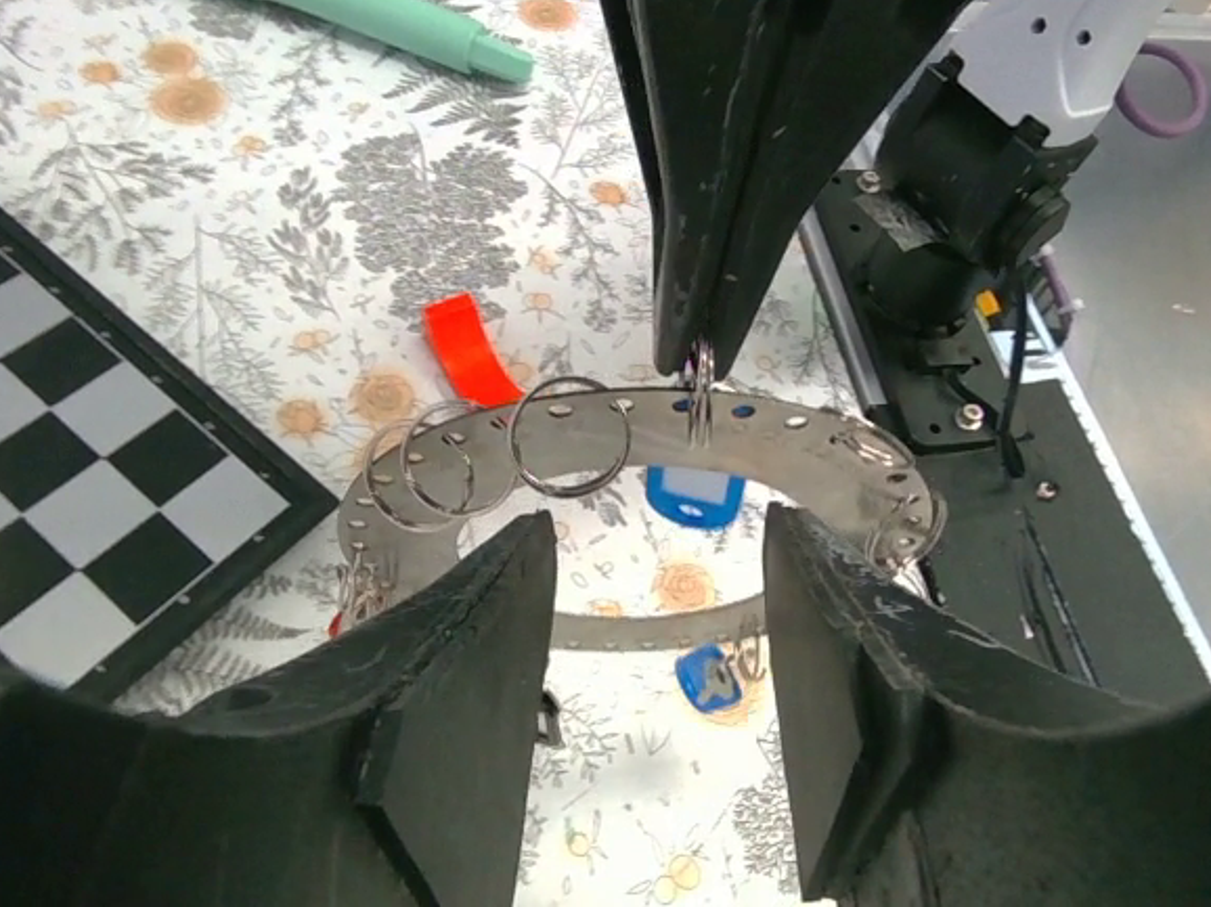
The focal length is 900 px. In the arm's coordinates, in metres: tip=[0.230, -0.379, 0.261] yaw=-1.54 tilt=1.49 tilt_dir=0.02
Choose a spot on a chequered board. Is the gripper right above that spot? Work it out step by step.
Chequered board: pixel (38, 503)
Where the gripper would land: (579, 822)
Offset right in the image ≈ -0.226 m
Offset up in the image ≈ 0.105 m
Image right, in the arm's axes = (cos(yaw), sin(yaw)) = (cos(-1.54), sin(-1.54)) = (0.031, -1.000)
Image up, in the arm's axes = (-sin(yaw), cos(yaw)) = (1.000, 0.031)
Move = offset right × image right + offset up × image up = -0.226 × (0.031, -1.000) + 0.105 × (1.000, 0.031) = (0.098, 0.229) m
Target = tip + move = (0.230, -0.379) + (0.098, 0.229) = (0.328, -0.150) m
Length of the move = √(0.098² + 0.229²) = 0.249 m
Lined up (within 0.02 m)? 0.249 ≥ 0.02, so no
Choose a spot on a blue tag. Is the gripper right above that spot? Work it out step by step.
Blue tag: pixel (698, 497)
Where the gripper would land: (579, 822)
Offset right in the image ≈ 0.013 m
Offset up in the image ≈ 0.026 m
Image right, in the arm's axes = (cos(yaw), sin(yaw)) = (cos(-1.54), sin(-1.54)) = (0.031, -1.000)
Image up, in the arm's axes = (-sin(yaw), cos(yaw)) = (1.000, 0.031)
Move = offset right × image right + offset up × image up = 0.013 × (0.031, -1.000) + 0.026 × (1.000, 0.031) = (0.026, -0.012) m
Target = tip + move = (0.230, -0.379) + (0.026, -0.012) = (0.256, -0.391) m
Length of the move = √(0.026² + (-0.012)²) = 0.029 m
Lined up (within 0.02 m)? 0.029 ≥ 0.02, so no
